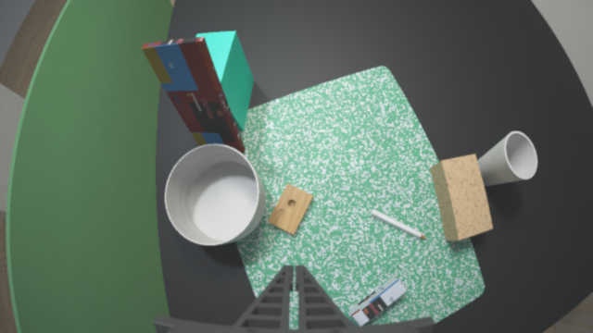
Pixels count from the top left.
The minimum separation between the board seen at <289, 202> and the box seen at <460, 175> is 19.2 cm.
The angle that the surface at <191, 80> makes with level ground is 77 deg.
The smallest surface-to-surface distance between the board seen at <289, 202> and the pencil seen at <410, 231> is 8.8 cm.
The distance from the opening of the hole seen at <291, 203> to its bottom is 0.9 cm.
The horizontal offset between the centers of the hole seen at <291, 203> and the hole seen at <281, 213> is 2.1 cm.
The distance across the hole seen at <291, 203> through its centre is 1.2 cm.
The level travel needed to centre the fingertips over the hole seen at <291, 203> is 7.2 cm.
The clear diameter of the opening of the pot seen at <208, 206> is 13.1 cm.
